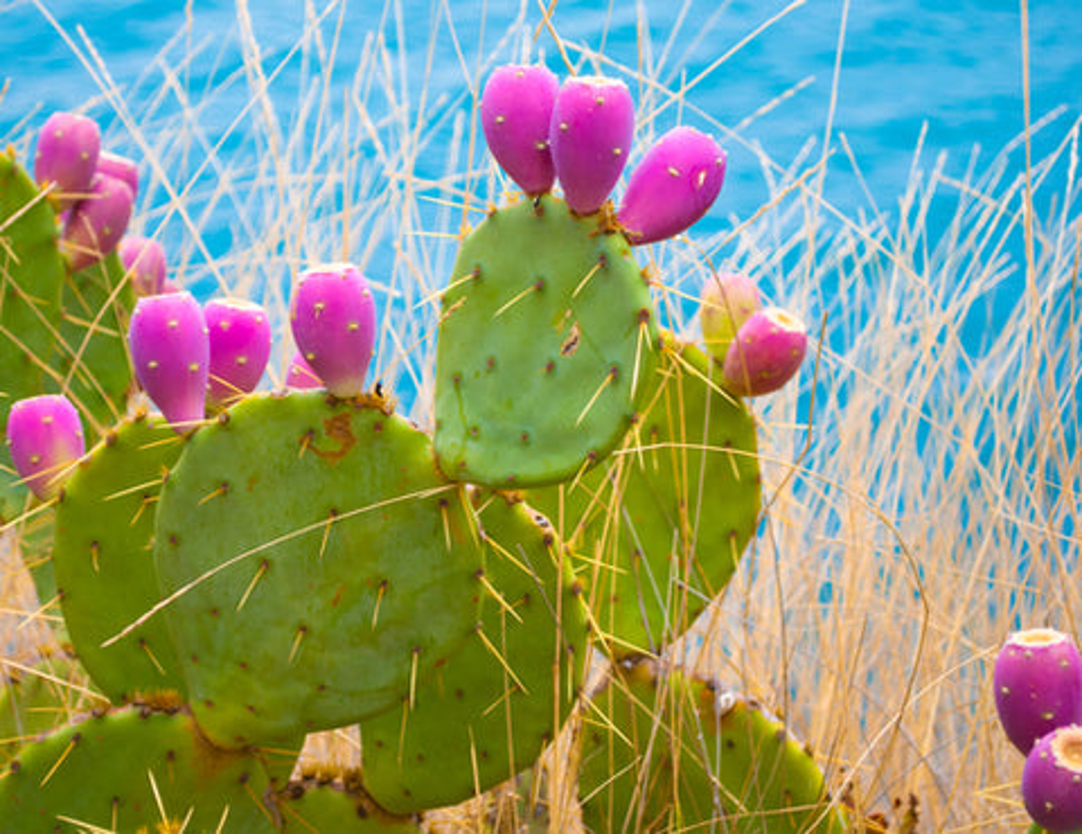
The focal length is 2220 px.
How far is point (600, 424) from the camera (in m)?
0.97
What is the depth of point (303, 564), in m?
0.99
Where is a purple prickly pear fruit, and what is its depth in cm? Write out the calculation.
Location: (172, 355)
Opposite edges: (161, 296), (183, 431)
Span in pixels = sqrt((183 - 161)^2 + (431 - 296)^2) = 137 px
True span ≈ 6.0 cm
Depth = focal length * true span / span in pixels = 2220 * 6.0 / 137 = 97.2 cm
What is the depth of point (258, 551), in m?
0.99
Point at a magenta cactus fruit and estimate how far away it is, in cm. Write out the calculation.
Location: (591, 138)
Opposite edges: (582, 213), (598, 77)
Span in pixels = sqrt((598 - 582)^2 + (213 - 77)^2) = 137 px
True span ≈ 5.8 cm
Depth = focal length * true span / span in pixels = 2220 * 5.8 / 137 = 94.0 cm
